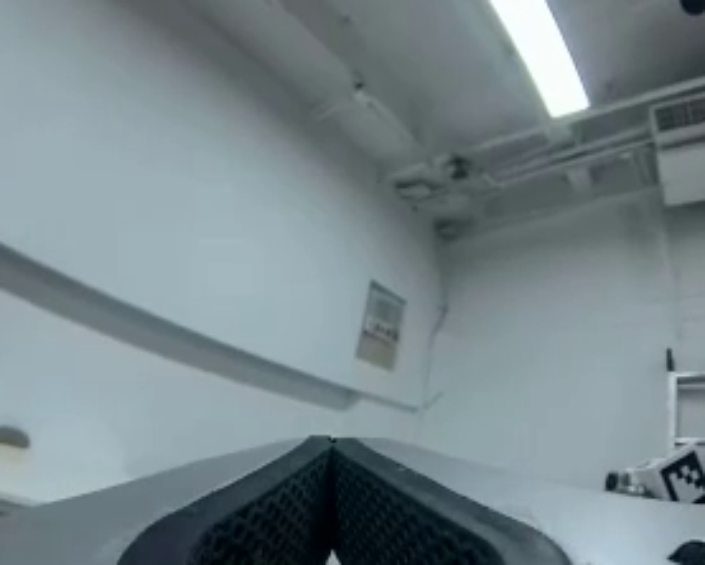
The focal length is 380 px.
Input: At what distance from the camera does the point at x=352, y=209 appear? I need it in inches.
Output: 109.6 in.
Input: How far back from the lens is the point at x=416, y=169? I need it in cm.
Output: Depth: 283.6 cm.
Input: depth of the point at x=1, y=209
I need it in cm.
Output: Roughly 119.7 cm from the viewpoint.
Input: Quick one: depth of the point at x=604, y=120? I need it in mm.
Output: Approximately 2383 mm.
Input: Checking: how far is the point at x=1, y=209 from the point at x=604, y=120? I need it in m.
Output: ~3.584 m
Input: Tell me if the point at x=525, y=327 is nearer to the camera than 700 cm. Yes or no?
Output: Yes.
